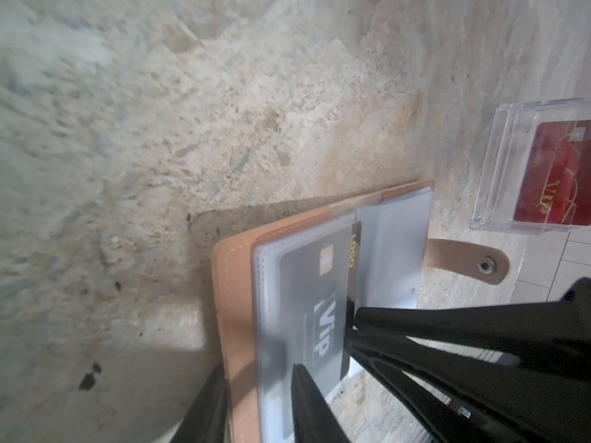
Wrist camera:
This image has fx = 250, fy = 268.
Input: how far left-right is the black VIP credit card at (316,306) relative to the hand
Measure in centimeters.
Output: right by 2.4
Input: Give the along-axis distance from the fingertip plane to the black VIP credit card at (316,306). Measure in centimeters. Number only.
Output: 1.8
